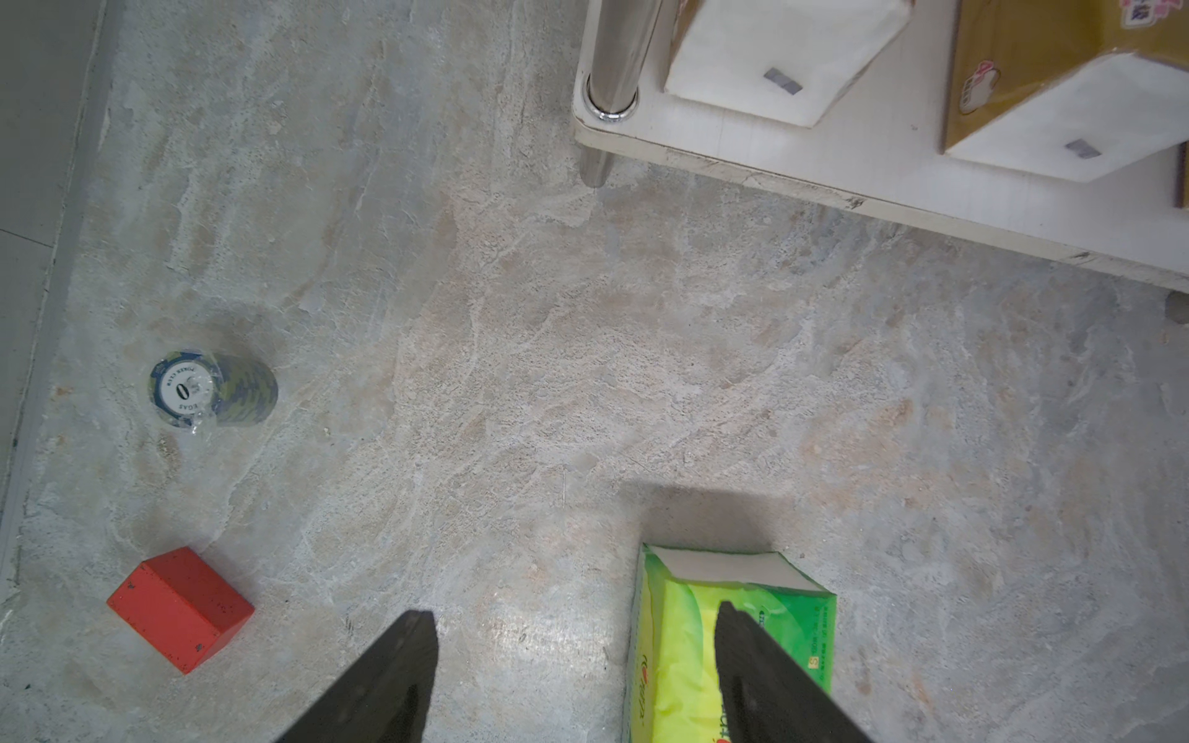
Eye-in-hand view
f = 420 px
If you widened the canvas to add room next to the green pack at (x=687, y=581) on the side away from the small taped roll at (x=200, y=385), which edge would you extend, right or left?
right
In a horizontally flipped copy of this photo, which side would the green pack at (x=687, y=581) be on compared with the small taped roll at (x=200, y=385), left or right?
left
